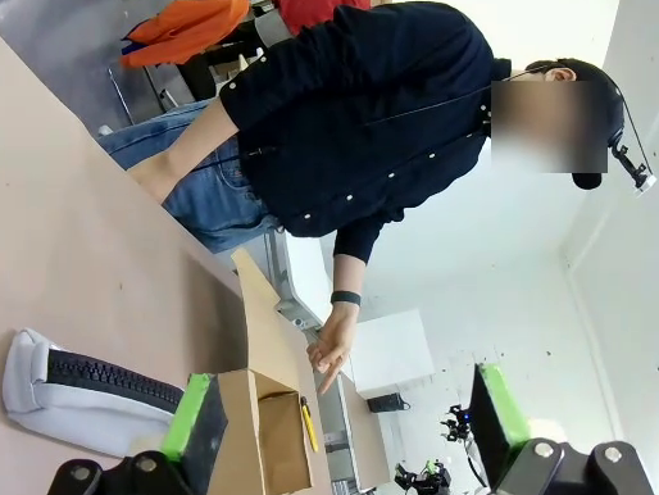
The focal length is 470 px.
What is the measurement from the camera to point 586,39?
2.811 meters

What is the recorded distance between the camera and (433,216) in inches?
115.21

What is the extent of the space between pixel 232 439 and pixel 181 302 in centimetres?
21.3

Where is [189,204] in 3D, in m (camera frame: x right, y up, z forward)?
(-0.265, 0.081, 0.850)

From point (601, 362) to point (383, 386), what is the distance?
1.928 meters

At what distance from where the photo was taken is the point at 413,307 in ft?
11.902

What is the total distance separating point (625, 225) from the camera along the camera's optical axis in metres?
2.390

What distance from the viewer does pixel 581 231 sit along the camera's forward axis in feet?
9.933

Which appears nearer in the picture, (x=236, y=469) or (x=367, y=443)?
(x=236, y=469)

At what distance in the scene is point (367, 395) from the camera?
2.507 meters

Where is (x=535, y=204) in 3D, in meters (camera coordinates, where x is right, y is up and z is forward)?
(1.389, 0.283, 2.920)

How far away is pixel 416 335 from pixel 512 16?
2.205 meters

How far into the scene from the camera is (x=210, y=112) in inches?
28.92

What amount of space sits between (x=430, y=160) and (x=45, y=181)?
63.5 centimetres

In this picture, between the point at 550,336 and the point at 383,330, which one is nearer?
the point at 383,330

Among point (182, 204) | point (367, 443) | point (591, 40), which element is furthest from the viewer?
point (591, 40)

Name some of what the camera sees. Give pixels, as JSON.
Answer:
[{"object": "box", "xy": [268, 436]}]

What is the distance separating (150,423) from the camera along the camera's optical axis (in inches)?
15.22
